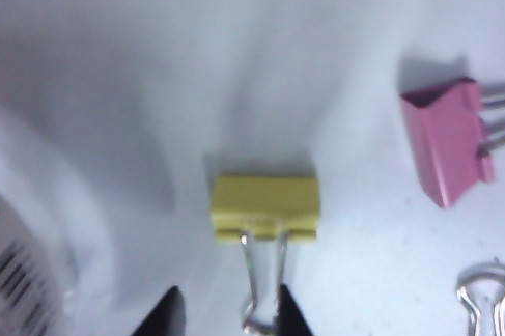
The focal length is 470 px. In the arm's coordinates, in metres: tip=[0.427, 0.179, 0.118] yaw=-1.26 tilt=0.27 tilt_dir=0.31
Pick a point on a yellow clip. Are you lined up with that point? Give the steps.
Yellow clip: at (265, 207)
Where the gripper would land: (242, 237)
Error right in the picture ≈ 0.005 m
Error up in the picture ≈ 0.010 m
Picture right, in the arm's axes = (cos(yaw), sin(yaw)) = (cos(-1.26), sin(-1.26)) = (0.306, -0.952)
Picture up, in the arm's axes = (-sin(yaw), cos(yaw)) = (0.952, 0.306)
Move = error right × picture right + error up × picture up = 0.005 × (0.306, -0.952) + 0.010 × (0.952, 0.306) = (0.011, -0.002) m
New position = tip + move = (0.427, 0.179) + (0.011, -0.002) = (0.438, 0.177) m
Length of the move = √(0.011² + (-0.002)²) = 0.011 m
Lined up (within 0.02 m)? 0.011 < 0.02, so yes
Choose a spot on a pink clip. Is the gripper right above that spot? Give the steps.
Pink clip: at (445, 126)
Where the gripper would land: (242, 237)
Error right in the picture ≈ 0.046 m
Error up in the picture ≈ 0.029 m
Picture right, in the arm's axes = (cos(yaw), sin(yaw)) = (cos(-1.26), sin(-1.26)) = (0.306, -0.952)
Picture up, in the arm's axes = (-sin(yaw), cos(yaw)) = (0.952, 0.306)
Move = error right × picture right + error up × picture up = 0.046 × (0.306, -0.952) + 0.029 × (0.952, 0.306) = (0.042, -0.035) m
New position = tip + move = (0.427, 0.179) + (0.042, -0.035) = (0.469, 0.144) m
Length of the move = √(0.042² + (-0.035)²) = 0.055 m
Lined up (within 0.02 m)? 0.055 ≥ 0.02, so no
